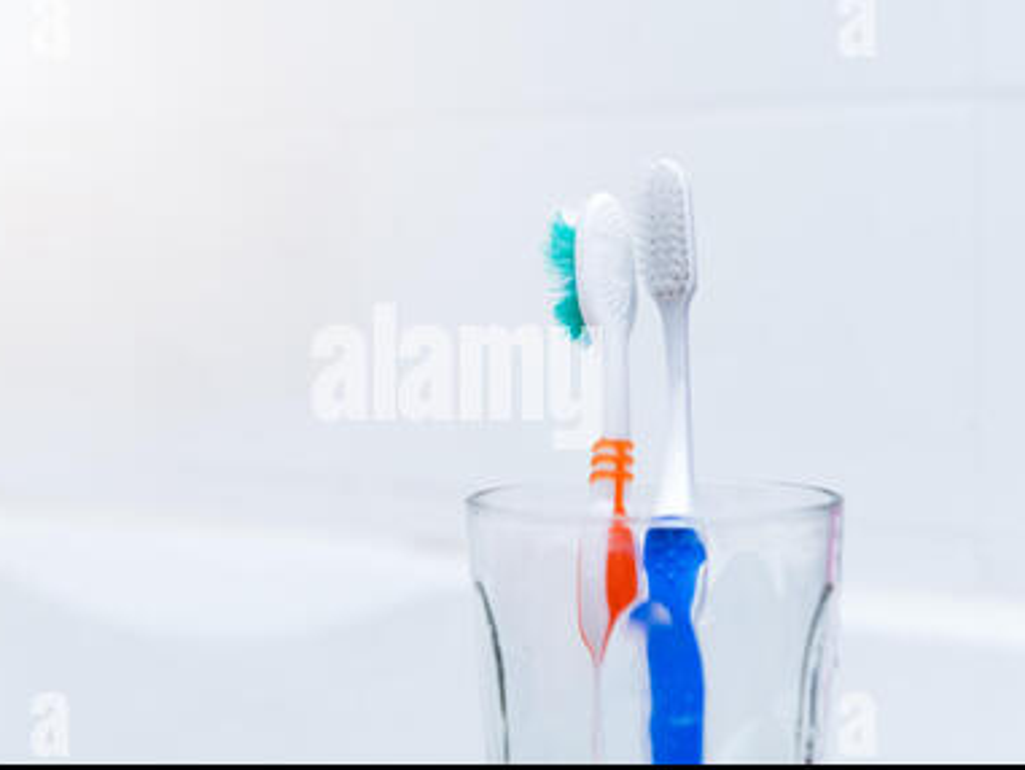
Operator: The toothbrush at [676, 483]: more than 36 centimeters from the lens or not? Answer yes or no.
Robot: yes
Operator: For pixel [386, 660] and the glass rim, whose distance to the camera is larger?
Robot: pixel [386, 660]
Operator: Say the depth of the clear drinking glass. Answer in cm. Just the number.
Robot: 46.9
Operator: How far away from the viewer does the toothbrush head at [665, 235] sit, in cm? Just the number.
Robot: 52.2
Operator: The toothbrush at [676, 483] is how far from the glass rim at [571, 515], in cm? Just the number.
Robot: 3.5
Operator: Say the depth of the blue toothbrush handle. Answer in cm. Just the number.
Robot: 46.3
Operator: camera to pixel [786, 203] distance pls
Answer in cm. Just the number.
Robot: 75.8
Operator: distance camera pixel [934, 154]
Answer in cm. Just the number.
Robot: 73.5
